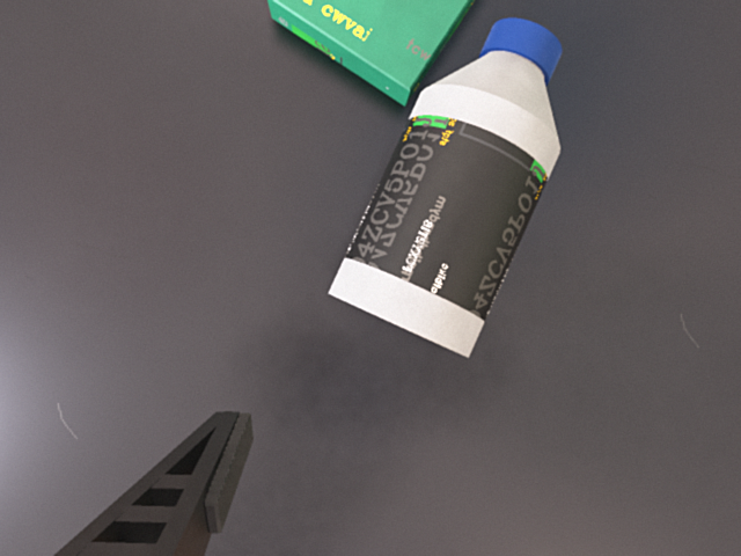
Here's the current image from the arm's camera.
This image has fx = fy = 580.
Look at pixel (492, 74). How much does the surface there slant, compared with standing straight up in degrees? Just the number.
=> 50
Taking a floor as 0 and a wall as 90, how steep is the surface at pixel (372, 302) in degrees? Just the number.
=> 28
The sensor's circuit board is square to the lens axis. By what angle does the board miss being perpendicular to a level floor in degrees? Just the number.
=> 87
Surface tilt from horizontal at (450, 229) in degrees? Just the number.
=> 1
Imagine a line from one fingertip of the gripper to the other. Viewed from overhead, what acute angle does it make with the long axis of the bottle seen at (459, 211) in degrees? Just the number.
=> 66
